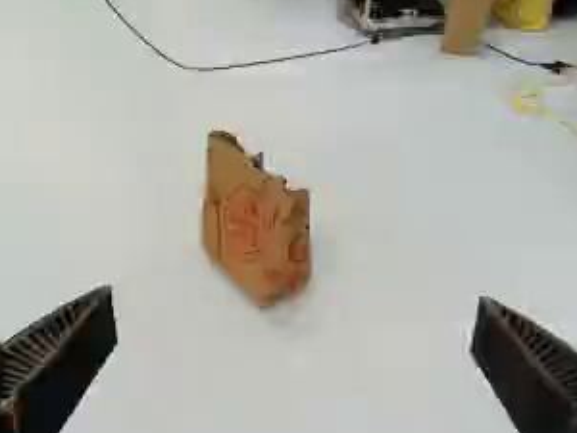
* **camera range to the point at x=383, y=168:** 164 centimeters
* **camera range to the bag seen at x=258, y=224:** 115 centimeters
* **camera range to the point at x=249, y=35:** 252 centimeters
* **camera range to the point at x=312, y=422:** 98 centimeters
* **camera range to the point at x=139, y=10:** 278 centimeters
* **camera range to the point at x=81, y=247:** 134 centimeters
